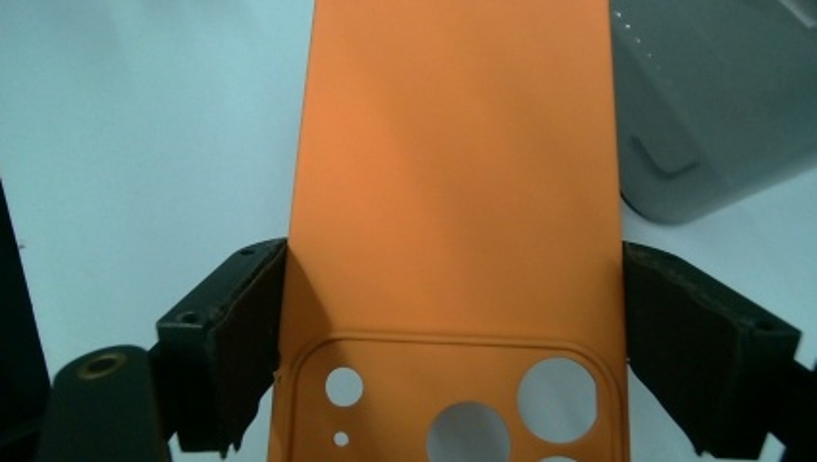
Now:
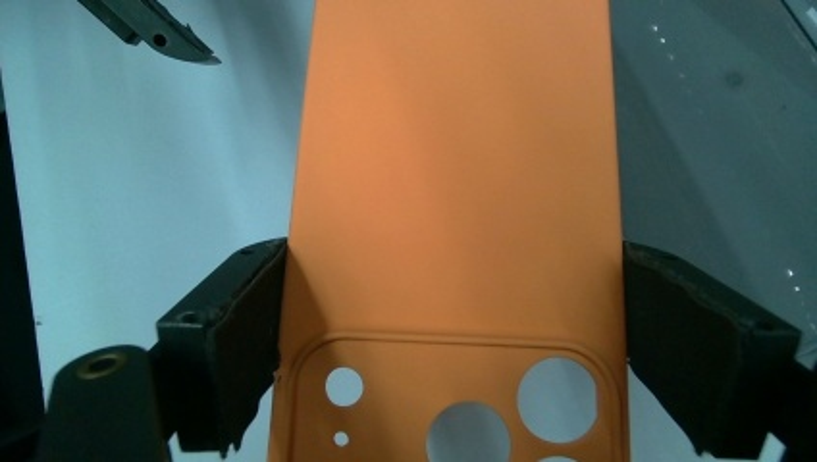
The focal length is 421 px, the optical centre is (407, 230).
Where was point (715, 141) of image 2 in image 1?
[650, 18]
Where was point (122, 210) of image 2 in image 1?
[95, 139]
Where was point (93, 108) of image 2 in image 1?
[57, 51]
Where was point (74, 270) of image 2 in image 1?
[52, 198]
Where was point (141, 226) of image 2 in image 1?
[115, 151]
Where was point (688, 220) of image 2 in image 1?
[633, 89]
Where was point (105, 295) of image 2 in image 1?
[85, 217]
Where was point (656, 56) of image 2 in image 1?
out of view
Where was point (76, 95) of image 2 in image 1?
[39, 40]
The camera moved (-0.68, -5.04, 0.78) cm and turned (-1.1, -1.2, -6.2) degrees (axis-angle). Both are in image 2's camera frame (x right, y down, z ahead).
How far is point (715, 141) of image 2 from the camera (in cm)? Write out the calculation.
Match in image 1: (650, 18)
Lens distortion: small
Without the rotation = (650, 18) rotated by (1.1, 1.2, 6.2) degrees = (687, 34)
Disparity in y = 34 - 141 = -107 px
Pixels from centre = 34 - 230 = -196 px
Depth = (focal length * move down - pixels from centre * move ahead) / disparity = (421 * (-5.04) - (-196) * 0.78) / (-107) = (-2121.84 - (-152.88)) / (-107) = -1968.96 / (-107) = 18.4 cm
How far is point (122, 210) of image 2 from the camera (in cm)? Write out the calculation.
Match in image 1: (95, 139)
Lens distortion: small
Without the rotation = (95, 139) rotated by (1.1, 1.2, 6.2) degrees = (119, 100)
Disparity in y = 100 - 210 = -110 px
Pixels from centre = 100 - 230 = -130 px
Depth = (focal length * move down - pixels from centre * move ahead) / disparity = (421 * (-5.04) - (-130) * 0.78) / (-110) = (-2121.84 - (-101.4)) / (-110) = -2020.44 / (-110) = 18.4 cm
